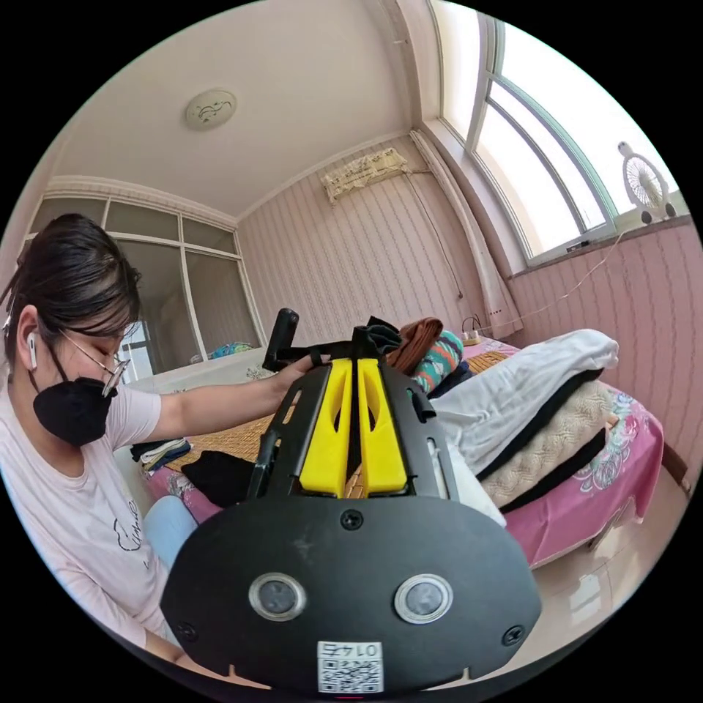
please estimate depth for point <365, 241>
Round it. Answer: ~2.0 m
Of point <394, 455> and point <240, 206>, which is a longer way from the camera? Answer: point <240, 206>
From the viewpoint of this shot, is point <387, 450> under 0.029 m away? (Y/N) Answer: N
